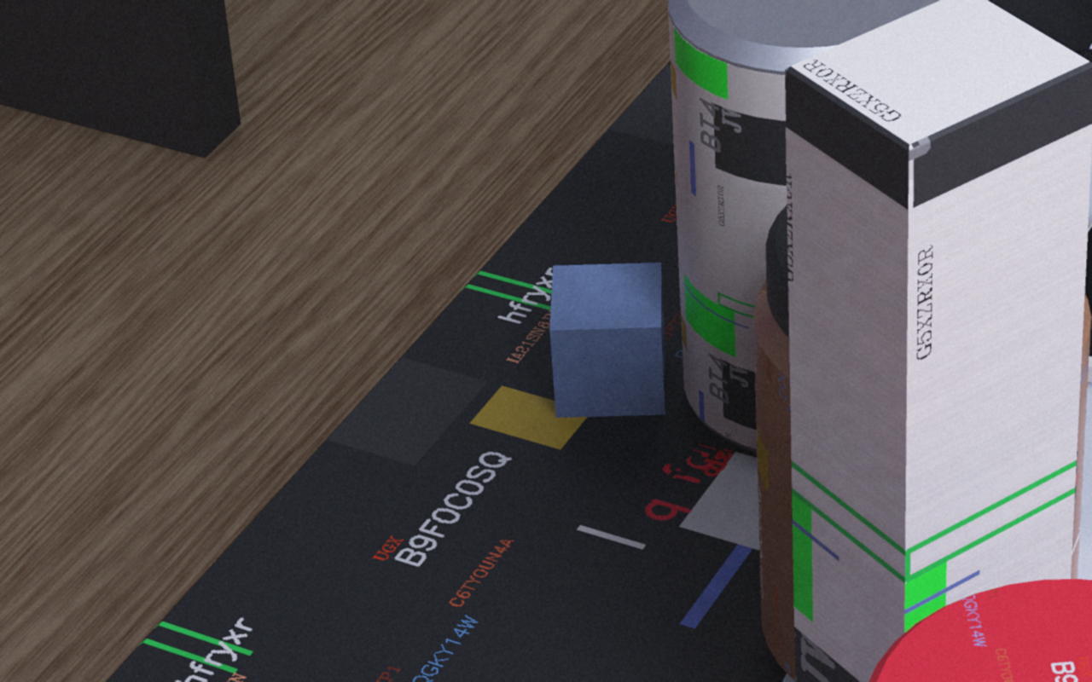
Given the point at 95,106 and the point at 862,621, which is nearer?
the point at 862,621

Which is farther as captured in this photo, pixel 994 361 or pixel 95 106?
pixel 95 106

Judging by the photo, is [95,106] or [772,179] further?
[95,106]

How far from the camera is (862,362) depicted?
62.1 cm

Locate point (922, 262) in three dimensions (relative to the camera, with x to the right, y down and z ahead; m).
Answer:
(0.068, -0.014, 0.596)

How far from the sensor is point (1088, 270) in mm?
875

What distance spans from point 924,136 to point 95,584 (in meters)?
1.579

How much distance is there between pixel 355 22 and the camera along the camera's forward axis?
8.675 ft

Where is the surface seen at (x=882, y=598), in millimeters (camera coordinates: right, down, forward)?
(66, 51, 649)

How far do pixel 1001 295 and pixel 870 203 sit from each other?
0.117 ft

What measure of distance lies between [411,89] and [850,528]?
1931mm

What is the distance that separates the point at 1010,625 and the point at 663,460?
24.9 centimetres

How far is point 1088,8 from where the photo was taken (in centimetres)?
99.7

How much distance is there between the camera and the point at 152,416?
2246 mm

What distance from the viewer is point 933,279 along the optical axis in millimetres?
600

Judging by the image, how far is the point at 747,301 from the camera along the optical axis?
80.1cm

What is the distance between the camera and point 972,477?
636 millimetres
